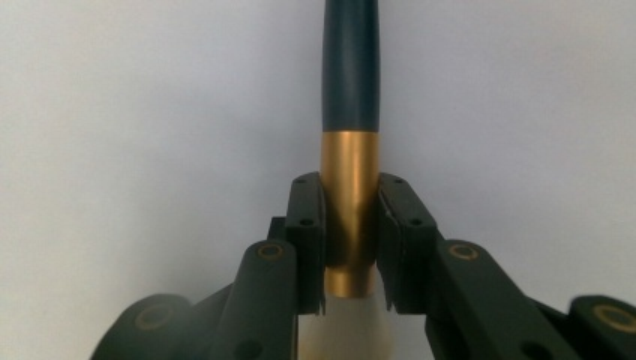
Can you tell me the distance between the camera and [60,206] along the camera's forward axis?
129 millimetres

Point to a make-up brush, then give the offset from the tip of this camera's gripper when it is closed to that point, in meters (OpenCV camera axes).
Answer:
(348, 90), offset (-0.001, -0.028, -0.035)

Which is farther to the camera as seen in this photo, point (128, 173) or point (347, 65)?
point (128, 173)

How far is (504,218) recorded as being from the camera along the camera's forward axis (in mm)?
126

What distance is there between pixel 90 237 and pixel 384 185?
0.12 metres

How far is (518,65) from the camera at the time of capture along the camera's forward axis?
0.12 meters

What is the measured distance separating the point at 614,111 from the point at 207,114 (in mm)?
152

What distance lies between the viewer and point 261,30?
12.0 cm

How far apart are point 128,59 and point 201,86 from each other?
29mm

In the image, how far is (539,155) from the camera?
4.85 inches

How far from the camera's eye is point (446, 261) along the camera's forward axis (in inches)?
2.43

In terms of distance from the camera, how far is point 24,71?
0.404 ft

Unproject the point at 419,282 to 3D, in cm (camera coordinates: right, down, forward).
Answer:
(2.2, 2.2, 6.9)

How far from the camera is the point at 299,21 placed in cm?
11.9

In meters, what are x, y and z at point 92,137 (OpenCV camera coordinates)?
(-0.087, -0.016, 0.126)

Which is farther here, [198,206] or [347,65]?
[198,206]

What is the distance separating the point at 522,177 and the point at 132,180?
0.496 feet
